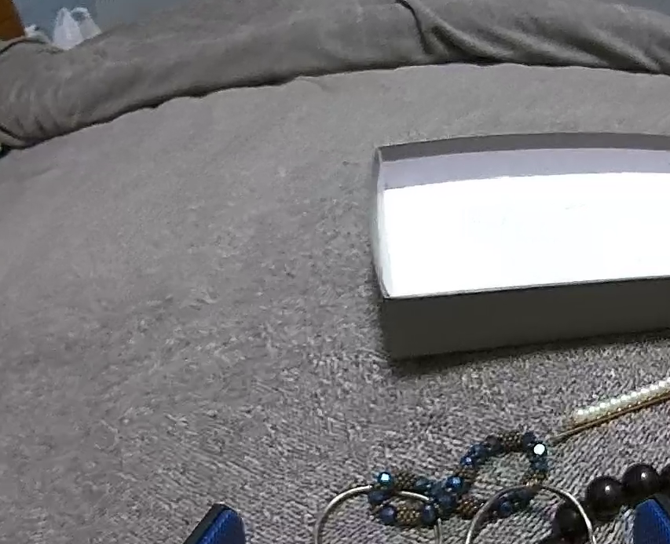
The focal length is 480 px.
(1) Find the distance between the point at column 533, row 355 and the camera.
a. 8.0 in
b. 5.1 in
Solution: a.
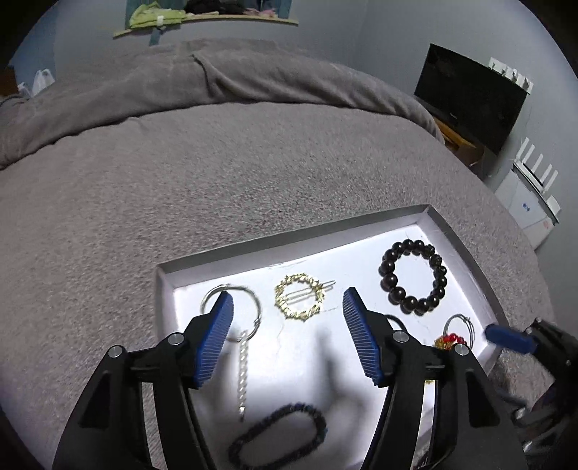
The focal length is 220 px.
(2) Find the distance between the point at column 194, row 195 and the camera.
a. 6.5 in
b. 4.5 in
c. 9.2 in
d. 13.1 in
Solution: c.
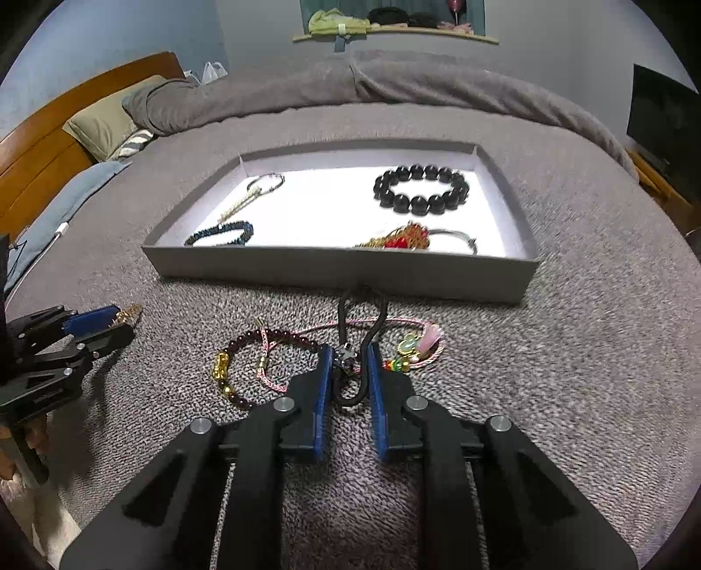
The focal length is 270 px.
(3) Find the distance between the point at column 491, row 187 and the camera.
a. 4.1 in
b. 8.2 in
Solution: b.
